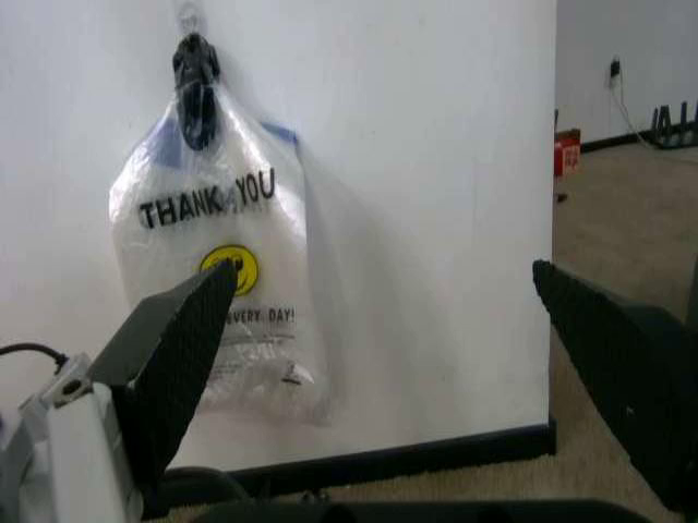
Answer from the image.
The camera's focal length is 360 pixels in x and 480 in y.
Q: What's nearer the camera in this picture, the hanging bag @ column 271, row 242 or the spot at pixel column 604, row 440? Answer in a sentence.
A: That would be the hanging bag @ column 271, row 242.
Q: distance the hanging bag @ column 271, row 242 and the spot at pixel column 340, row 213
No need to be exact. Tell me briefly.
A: About 125 millimetres, straight-line.
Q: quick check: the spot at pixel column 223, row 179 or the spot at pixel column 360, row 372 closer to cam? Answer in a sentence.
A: The spot at pixel column 223, row 179 is the nearer one.
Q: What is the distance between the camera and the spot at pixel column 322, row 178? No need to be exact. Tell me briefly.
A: Maybe 546 millimetres.
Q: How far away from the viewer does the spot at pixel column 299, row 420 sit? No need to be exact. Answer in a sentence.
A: Its depth is about 514 millimetres.
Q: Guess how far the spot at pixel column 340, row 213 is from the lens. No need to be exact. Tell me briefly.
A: 558 millimetres from the camera.
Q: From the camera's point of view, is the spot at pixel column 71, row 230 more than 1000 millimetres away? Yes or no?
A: no
